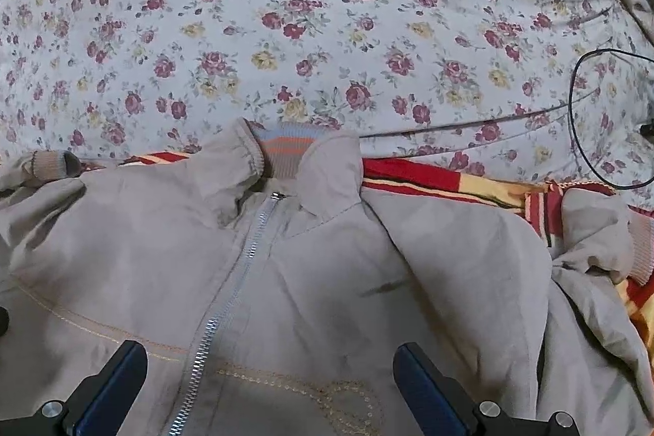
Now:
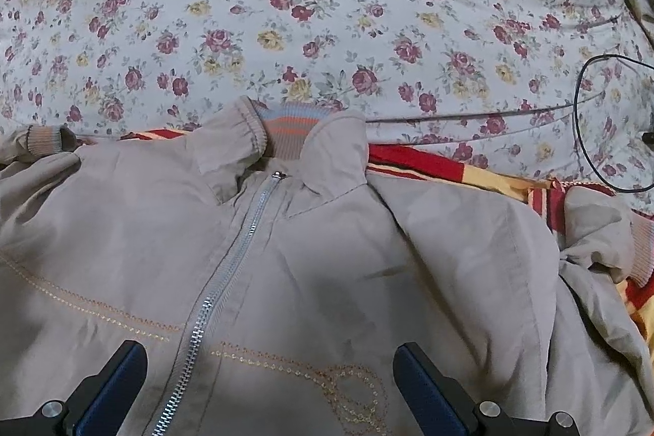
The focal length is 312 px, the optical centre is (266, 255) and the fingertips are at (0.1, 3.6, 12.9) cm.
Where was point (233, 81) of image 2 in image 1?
[230, 103]
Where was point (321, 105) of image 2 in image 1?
[316, 123]
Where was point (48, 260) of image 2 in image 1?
[59, 284]
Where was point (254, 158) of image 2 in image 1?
[252, 180]
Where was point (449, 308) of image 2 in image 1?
[443, 322]
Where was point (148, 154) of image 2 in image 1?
[151, 179]
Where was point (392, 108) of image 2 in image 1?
[387, 122]
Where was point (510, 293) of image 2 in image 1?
[500, 306]
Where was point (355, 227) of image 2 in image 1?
[352, 245]
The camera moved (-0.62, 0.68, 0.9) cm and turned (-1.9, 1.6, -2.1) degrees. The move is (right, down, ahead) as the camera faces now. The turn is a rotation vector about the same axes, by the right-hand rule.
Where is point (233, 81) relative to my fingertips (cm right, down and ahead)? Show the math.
Same point in image 1: (230, 103)
Lens distortion: too large to triangulate
Depth ~ 28.6 cm
Right of the camera ~ -3.5 cm
Down from the camera ~ -18.0 cm
From the fingertips = (right, down, depth) - fingertips = (-3.5, -18.0, 28.6) - (0.1, 3.6, 12.9) = (-3.6, -21.6, 15.7) cm
Between the fingers? no
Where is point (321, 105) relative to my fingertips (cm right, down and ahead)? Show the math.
Same point in image 1: (316, 123)
Lens distortion: too large to triangulate
Depth ~ 28.0 cm
Right of the camera ~ 5.4 cm
Down from the camera ~ -14.8 cm
From the fingertips = (right, down, depth) - fingertips = (5.4, -14.8, 28.0) - (0.1, 3.6, 12.9) = (5.3, -18.4, 15.1) cm
Between the fingers? no
